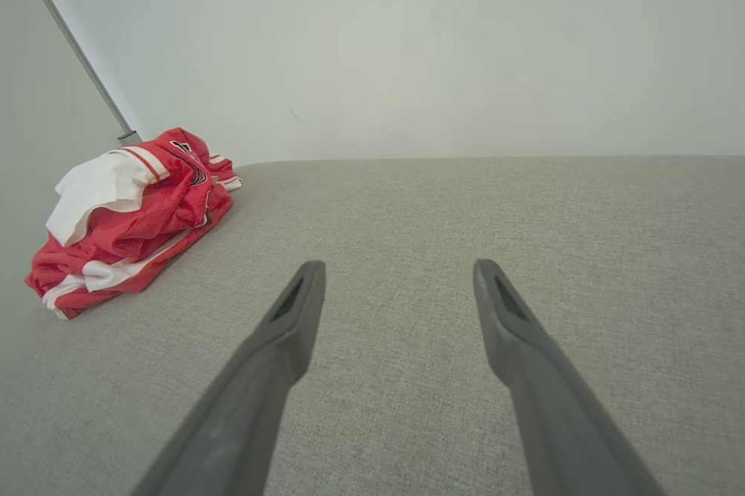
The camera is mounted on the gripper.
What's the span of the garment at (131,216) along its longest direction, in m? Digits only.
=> 0.215
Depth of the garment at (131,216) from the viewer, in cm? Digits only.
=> 33.6
